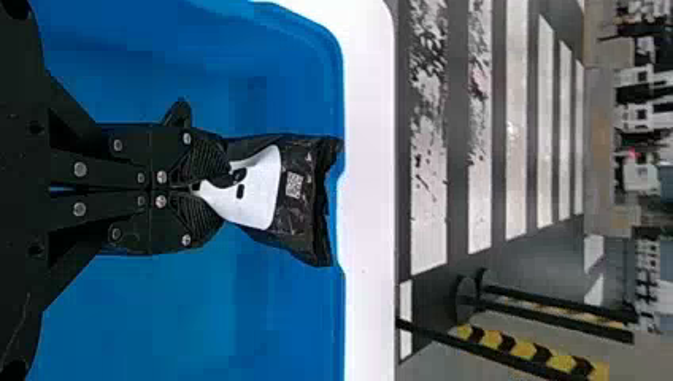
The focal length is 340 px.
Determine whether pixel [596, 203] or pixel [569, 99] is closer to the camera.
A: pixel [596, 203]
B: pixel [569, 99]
B
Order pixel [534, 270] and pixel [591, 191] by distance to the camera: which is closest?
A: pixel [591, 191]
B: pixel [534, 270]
B
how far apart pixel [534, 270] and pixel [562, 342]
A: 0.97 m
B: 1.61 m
B
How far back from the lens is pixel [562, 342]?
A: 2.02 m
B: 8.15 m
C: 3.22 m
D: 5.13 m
A
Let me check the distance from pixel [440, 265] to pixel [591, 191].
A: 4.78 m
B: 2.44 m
A
